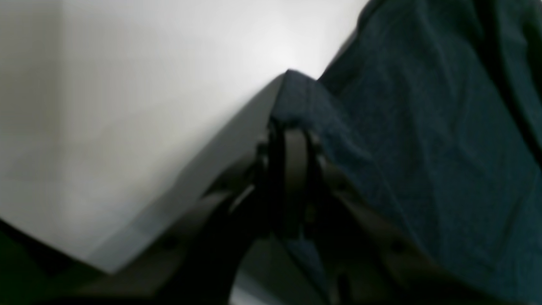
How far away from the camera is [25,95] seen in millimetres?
119

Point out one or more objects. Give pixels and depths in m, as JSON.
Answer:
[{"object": "t-shirt", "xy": [450, 131], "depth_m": 0.208}, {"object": "table", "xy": [138, 83], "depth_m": 0.137}]

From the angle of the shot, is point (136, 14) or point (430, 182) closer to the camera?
point (136, 14)

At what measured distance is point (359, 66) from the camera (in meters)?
0.189

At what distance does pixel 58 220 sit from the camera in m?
0.121

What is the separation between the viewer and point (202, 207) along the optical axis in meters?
0.075

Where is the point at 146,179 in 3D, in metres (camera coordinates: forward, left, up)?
(0.136, 0.063, -0.014)

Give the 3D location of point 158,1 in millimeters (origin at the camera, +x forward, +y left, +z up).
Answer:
(142, 59, 79)

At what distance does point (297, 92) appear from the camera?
16.0 cm

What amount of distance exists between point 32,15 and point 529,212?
410mm

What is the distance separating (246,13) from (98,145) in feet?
0.361

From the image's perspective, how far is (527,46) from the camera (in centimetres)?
27.4

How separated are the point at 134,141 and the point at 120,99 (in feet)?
0.070

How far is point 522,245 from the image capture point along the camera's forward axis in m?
0.237

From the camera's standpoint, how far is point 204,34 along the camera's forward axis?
150 millimetres

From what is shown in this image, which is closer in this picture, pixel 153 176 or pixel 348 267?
pixel 348 267

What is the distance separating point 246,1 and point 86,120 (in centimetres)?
11.0
